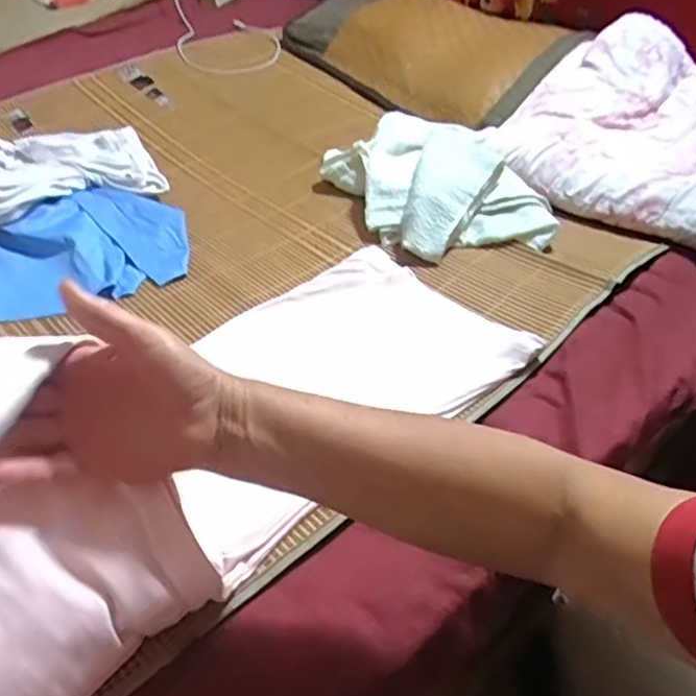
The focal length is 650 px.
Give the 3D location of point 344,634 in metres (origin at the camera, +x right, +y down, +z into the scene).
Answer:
(-0.002, 0.205, 0.461)

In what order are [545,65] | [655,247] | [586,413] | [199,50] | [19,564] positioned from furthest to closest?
[199,50]
[545,65]
[655,247]
[586,413]
[19,564]

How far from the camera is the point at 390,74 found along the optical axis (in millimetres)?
1140

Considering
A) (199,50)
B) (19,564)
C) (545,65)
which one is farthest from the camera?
(199,50)

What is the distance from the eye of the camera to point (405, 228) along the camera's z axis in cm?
80.5

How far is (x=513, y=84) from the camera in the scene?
3.464ft

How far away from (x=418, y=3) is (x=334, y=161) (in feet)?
1.50

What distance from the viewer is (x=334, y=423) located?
0.40m

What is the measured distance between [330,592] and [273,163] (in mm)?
727

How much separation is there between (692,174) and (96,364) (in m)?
0.74

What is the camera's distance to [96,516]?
1.332 feet

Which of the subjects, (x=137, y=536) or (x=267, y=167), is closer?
(x=137, y=536)

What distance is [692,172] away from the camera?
0.80 metres

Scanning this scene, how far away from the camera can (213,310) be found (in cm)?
75.4

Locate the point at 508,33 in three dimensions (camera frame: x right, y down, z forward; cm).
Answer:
(29.4, -57.3, 119.1)

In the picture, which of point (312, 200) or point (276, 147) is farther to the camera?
point (276, 147)

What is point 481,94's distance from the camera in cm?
108.0

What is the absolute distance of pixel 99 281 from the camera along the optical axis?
0.76 meters

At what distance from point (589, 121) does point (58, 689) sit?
913 millimetres

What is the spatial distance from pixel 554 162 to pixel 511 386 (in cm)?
40.2

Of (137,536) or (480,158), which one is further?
(480,158)

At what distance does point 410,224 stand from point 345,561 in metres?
0.44

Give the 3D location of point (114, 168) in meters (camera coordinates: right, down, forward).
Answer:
(-0.328, -0.252, 0.917)
